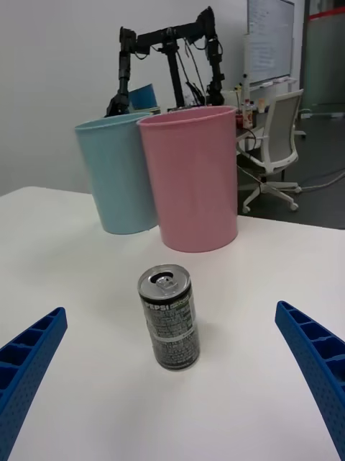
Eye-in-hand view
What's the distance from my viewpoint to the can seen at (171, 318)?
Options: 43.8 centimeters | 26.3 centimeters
26.3 centimeters
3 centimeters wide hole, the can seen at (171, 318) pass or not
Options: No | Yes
No
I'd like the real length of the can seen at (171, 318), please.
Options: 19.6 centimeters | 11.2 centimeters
11.2 centimeters
